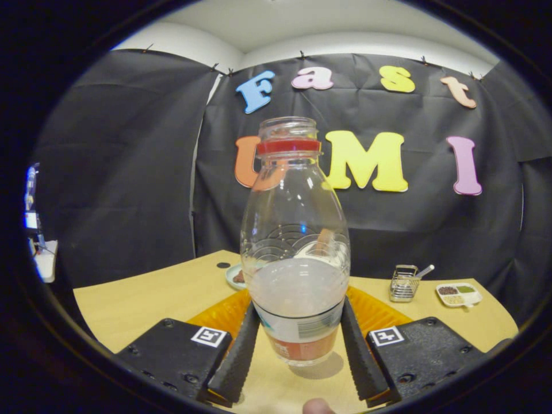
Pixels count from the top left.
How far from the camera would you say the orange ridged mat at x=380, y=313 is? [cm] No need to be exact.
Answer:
8
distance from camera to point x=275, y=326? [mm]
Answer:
97
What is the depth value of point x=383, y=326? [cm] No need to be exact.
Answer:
7
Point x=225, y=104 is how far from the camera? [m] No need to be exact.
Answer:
1.02
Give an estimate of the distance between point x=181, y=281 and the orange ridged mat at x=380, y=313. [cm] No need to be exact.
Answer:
59
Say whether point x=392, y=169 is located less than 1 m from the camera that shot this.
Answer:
yes
